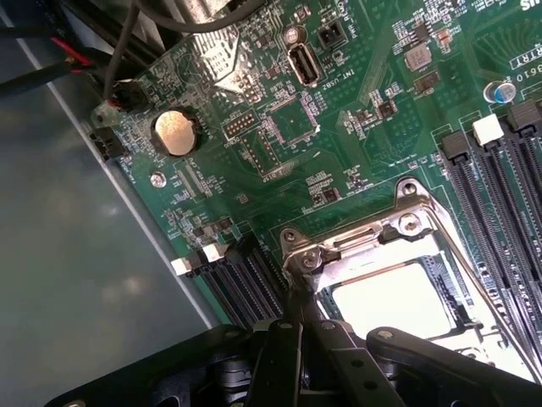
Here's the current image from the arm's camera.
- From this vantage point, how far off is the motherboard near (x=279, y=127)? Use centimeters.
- The motherboard near (x=279, y=127) has a depth from the camera of 13.8 cm.
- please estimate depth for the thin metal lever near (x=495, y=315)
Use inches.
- The camera is separated from the thin metal lever near (x=495, y=315) by 5.5 in.
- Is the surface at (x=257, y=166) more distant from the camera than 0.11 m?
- yes
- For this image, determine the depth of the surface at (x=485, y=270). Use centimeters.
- Measured from the camera, the surface at (x=485, y=270) is 13.5 cm away.
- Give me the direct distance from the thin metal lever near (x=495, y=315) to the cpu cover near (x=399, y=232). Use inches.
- The distance of the thin metal lever near (x=495, y=315) from the cpu cover near (x=399, y=232) is about 2.2 in.
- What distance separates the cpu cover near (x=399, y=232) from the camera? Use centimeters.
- The camera sees the cpu cover near (x=399, y=232) at a depth of 13.6 cm.
